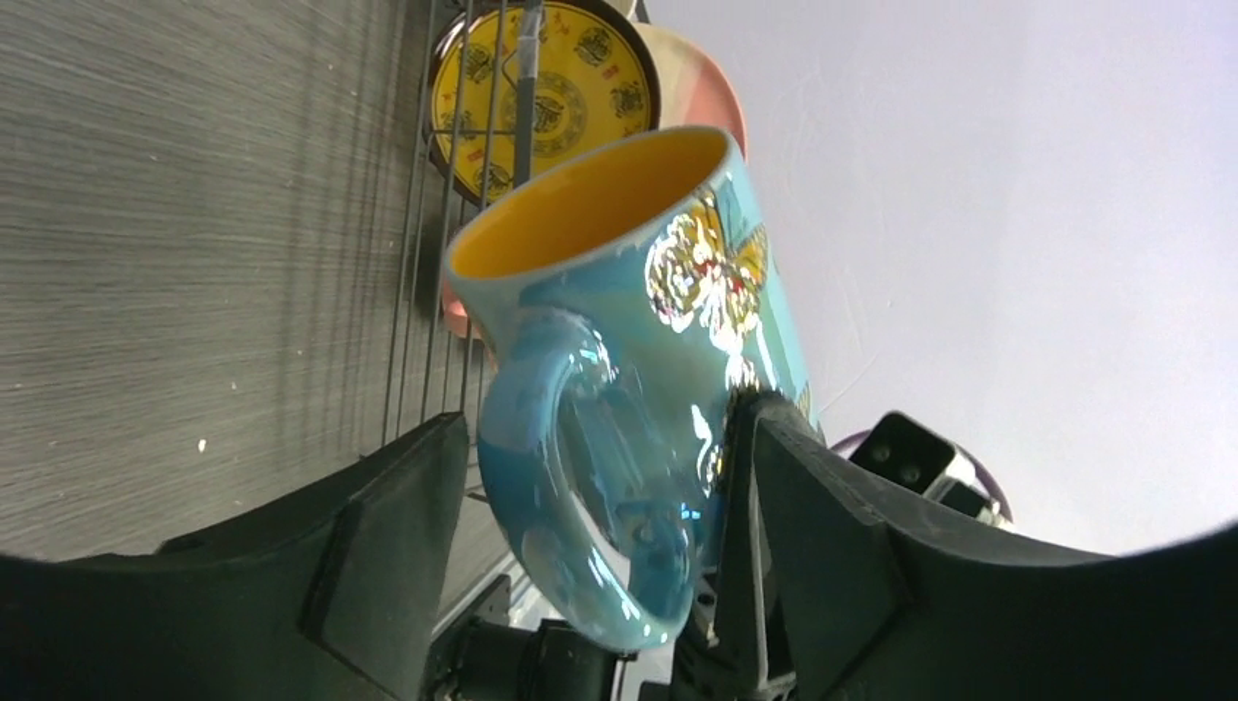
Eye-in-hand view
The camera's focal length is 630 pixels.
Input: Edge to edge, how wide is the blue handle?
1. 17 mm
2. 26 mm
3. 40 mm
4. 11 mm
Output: 3. 40 mm
